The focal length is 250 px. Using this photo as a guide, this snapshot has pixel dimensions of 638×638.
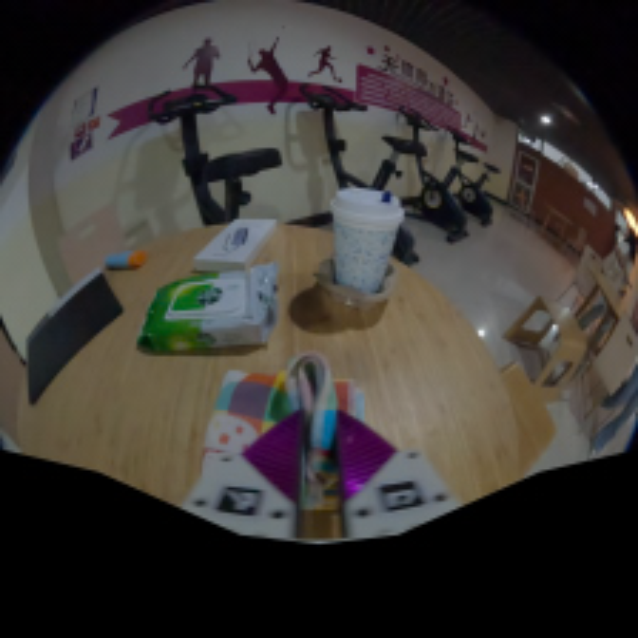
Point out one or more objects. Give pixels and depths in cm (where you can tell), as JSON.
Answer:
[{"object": "tabletop", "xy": [428, 357], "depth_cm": 29.4}, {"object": "towel", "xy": [323, 431]}]

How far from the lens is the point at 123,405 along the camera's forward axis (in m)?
0.218

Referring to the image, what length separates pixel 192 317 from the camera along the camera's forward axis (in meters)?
0.276

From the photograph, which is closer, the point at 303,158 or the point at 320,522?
the point at 320,522

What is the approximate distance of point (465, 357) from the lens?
0.294m

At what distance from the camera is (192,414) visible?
228 millimetres

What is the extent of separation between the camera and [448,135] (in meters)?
2.801

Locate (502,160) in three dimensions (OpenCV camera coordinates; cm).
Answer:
(468.1, -400.8, 393.4)

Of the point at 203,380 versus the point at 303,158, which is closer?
the point at 203,380

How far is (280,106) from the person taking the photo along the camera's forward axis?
1438mm

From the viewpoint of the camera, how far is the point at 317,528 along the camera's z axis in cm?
15.4

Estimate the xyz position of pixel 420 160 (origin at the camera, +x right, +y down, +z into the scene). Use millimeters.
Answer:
(1183, -1843, 2318)

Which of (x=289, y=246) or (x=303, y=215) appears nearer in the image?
(x=289, y=246)

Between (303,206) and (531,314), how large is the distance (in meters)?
2.146

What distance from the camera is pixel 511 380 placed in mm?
633

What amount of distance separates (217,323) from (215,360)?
0.047 metres

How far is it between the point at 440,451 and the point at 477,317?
5.787ft

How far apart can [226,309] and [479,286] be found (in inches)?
89.01
